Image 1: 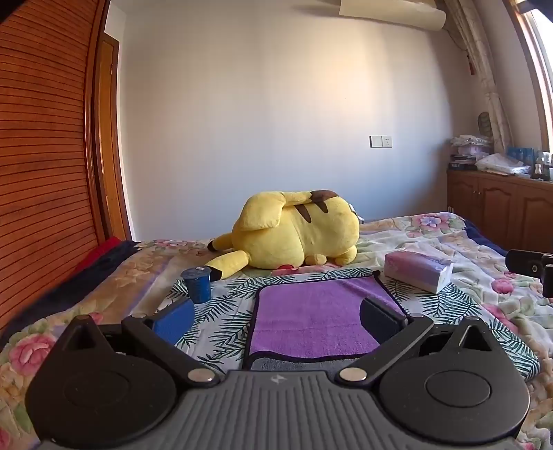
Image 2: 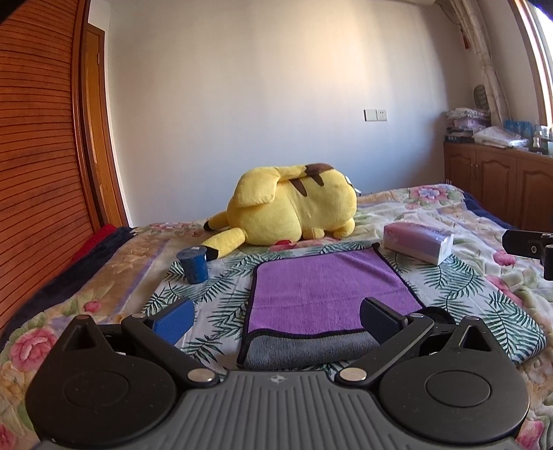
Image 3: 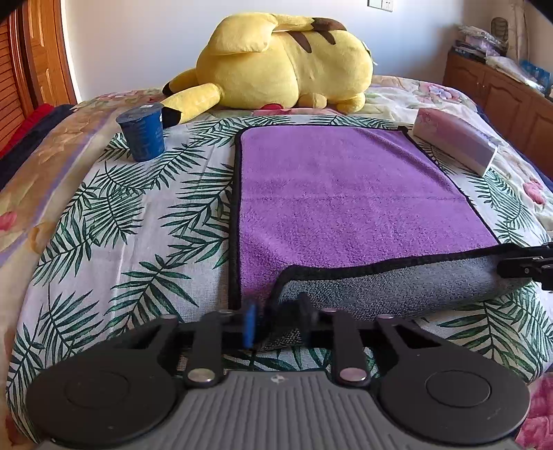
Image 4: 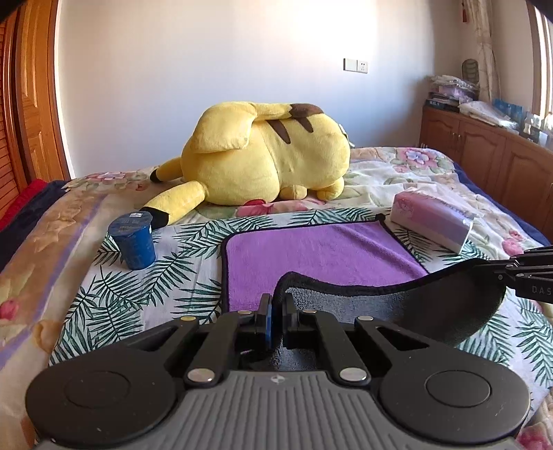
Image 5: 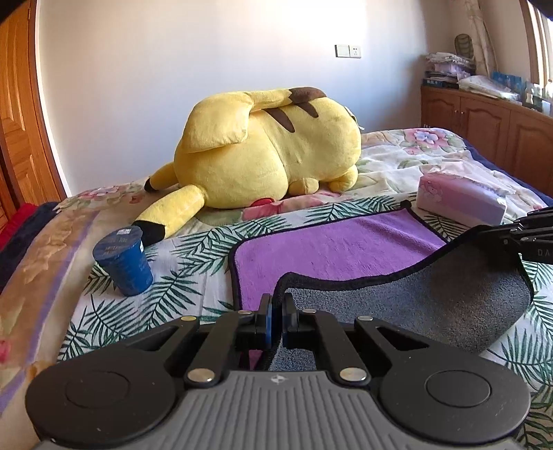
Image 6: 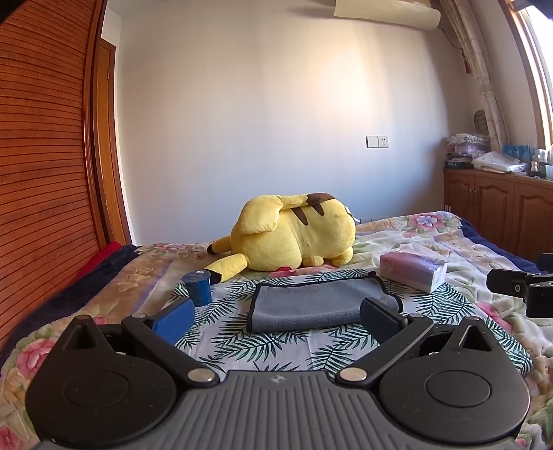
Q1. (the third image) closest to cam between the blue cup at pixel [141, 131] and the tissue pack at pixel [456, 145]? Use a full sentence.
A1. Looking at the blue cup at pixel [141, 131] and the tissue pack at pixel [456, 145], what sits nearer the lens is the blue cup.

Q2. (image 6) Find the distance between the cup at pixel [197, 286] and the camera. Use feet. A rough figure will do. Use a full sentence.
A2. The distance between the lens and the cup at pixel [197, 286] is 2ft.

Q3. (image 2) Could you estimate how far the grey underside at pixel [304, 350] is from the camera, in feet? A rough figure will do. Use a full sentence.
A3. From the look of it, the grey underside at pixel [304, 350] is 1ft from the camera.

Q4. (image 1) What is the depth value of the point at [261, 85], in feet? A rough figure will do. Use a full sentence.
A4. The picture puts the point at [261, 85] at a depth of 5ft.

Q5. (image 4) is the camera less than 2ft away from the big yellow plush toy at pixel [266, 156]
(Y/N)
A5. Y

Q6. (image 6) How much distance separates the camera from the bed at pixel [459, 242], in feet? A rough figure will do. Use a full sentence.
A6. Along the camera's viewing axis, the bed at pixel [459, 242] is 3ft out.

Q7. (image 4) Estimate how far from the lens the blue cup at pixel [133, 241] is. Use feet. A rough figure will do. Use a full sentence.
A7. The range from the camera to the blue cup at pixel [133, 241] is 1ft.

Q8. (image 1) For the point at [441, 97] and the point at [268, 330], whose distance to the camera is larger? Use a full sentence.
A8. As for the point at [441, 97] and the point at [268, 330], the farther away is the point at [441, 97].

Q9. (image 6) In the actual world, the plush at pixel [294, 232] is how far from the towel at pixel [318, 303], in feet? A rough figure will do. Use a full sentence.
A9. The real-world distance between the plush at pixel [294, 232] and the towel at pixel [318, 303] is approximately 1ft.

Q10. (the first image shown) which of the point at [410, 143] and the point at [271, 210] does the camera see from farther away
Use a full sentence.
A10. Looking at the point at [410, 143] and the point at [271, 210], the one further back is the point at [410, 143].

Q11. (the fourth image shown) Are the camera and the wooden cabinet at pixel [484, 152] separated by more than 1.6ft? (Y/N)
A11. Y

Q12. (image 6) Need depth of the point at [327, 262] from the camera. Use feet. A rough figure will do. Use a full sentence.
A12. From the look of it, the point at [327, 262] is 3ft from the camera.

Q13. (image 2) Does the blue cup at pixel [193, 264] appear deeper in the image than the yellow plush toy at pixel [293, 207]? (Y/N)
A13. N

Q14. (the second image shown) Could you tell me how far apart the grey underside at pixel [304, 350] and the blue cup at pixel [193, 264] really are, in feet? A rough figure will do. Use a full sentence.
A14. In the real scene, the grey underside at pixel [304, 350] and the blue cup at pixel [193, 264] are separated by 1ft, point to point.

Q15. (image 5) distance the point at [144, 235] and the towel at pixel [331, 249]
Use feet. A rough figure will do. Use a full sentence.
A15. Between the point at [144, 235] and the towel at pixel [331, 249], the distance is 1ft.

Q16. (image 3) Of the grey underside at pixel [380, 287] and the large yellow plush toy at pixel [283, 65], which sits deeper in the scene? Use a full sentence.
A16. In terms of distance to the camera, between the grey underside at pixel [380, 287] and the large yellow plush toy at pixel [283, 65] the larger belongs to the large yellow plush toy.

